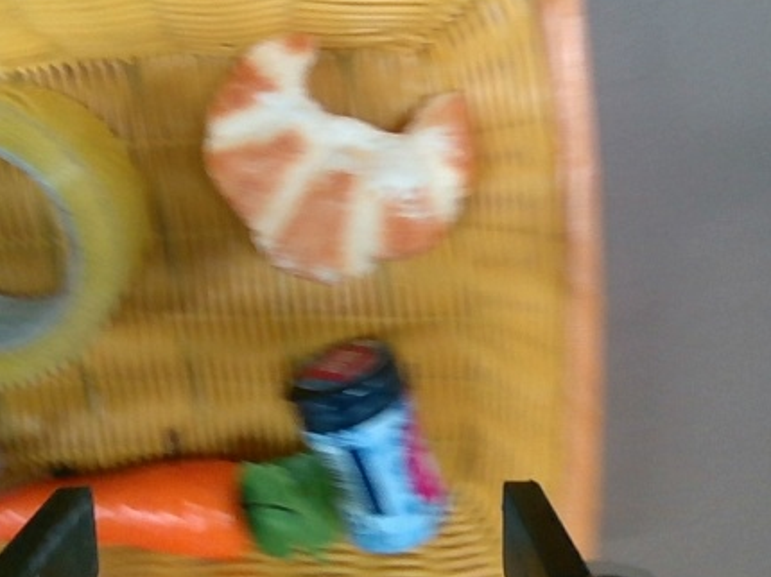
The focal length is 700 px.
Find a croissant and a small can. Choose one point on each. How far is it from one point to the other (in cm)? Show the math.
Croissant: at (336, 194), depth ≈ 24.4 cm
Small can: at (352, 398), depth ≈ 27.2 cm
Gap across the image ≈ 7.8 cm
Depth gap = 27.2 - 24.4 = 2.8 cm
Straight-line distance = √(gap across the image² + depth gap²) = √(7.8² + 2.8²) = 8.3 cm
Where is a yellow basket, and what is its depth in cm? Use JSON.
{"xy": [424, 4], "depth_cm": 24.0}
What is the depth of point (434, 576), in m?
0.310
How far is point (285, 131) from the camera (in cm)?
24.5
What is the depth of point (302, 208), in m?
0.246
